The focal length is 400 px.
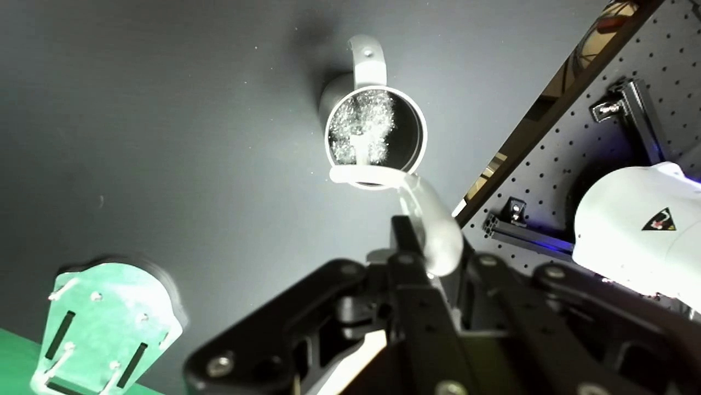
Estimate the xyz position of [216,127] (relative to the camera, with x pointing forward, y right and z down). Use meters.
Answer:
(0.537, -0.182, -0.096)

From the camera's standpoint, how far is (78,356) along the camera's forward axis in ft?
2.003

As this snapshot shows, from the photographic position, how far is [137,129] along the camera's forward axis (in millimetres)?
530

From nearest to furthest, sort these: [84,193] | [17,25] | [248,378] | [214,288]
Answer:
[248,378], [17,25], [84,193], [214,288]

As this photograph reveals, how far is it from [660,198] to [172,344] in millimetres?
715

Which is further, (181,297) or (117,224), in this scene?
(181,297)

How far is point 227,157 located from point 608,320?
0.514 metres

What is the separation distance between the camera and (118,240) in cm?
57.7

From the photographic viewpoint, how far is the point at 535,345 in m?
0.083

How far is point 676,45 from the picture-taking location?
21.40 inches

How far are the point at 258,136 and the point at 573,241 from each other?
0.505 m

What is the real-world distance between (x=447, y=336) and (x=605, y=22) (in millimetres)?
677

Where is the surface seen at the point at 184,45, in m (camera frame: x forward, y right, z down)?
(0.502, -0.210, -0.192)

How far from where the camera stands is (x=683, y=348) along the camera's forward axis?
9.1cm

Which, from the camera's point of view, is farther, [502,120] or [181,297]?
[181,297]

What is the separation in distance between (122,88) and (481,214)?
1.712ft

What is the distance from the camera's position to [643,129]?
1.801 feet

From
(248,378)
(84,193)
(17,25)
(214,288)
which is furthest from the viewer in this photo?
(214,288)

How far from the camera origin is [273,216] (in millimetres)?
583

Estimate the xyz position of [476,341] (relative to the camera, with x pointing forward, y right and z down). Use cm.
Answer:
(9.4, 2.9, 3.3)

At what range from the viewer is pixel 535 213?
609 millimetres

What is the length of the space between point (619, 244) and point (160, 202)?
0.614 meters

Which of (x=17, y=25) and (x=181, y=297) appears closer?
(x=17, y=25)
